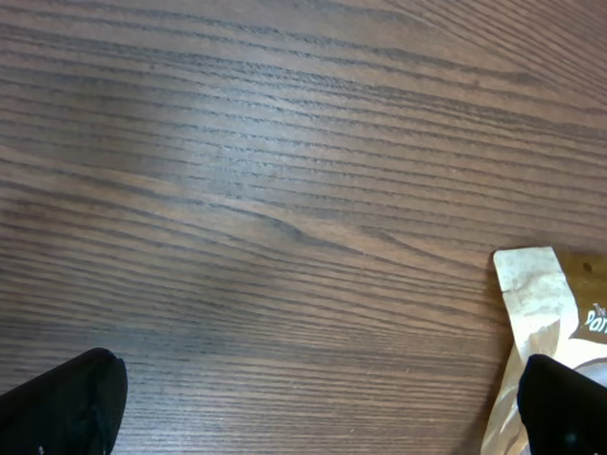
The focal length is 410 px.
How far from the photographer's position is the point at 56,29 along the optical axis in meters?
0.172

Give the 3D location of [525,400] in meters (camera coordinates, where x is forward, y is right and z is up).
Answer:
(0.092, 0.051, -0.040)

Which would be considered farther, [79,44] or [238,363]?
[238,363]

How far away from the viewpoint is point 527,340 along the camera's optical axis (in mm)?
256

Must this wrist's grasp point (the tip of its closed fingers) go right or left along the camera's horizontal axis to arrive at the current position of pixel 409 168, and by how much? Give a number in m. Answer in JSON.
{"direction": "right", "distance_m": 0.060}

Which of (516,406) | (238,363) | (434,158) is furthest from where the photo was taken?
(516,406)

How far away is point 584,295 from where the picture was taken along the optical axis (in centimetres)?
25.6

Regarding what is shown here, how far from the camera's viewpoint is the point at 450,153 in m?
0.246

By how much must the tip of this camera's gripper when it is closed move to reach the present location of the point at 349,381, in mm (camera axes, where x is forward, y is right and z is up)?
(151, 26, -58)

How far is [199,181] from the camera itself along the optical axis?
0.200m

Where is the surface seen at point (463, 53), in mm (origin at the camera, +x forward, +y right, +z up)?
(239, 95, 103)

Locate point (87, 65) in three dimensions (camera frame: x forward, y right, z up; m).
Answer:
(0.178, -0.092, 0.070)

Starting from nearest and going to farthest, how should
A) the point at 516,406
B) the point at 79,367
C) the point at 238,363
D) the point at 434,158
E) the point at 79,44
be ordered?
1. the point at 79,367
2. the point at 79,44
3. the point at 238,363
4. the point at 434,158
5. the point at 516,406

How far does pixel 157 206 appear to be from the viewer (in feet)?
0.641

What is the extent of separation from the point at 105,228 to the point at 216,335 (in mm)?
76

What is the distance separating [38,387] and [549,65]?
1.023 ft

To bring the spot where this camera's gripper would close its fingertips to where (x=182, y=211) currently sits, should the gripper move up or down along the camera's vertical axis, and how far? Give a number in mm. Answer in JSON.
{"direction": "up", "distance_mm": 42}

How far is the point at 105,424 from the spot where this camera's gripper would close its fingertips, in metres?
0.048

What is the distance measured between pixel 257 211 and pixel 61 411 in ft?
0.468

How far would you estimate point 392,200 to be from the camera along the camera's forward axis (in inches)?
9.36

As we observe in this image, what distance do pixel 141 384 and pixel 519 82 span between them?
0.281 metres

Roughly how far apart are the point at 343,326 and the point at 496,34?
0.199 metres

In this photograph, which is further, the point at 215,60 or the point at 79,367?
the point at 215,60

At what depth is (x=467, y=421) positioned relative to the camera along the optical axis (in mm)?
284

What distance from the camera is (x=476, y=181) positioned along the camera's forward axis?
0.256 meters

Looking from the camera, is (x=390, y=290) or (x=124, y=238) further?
(x=390, y=290)

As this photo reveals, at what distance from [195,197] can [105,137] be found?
0.047m
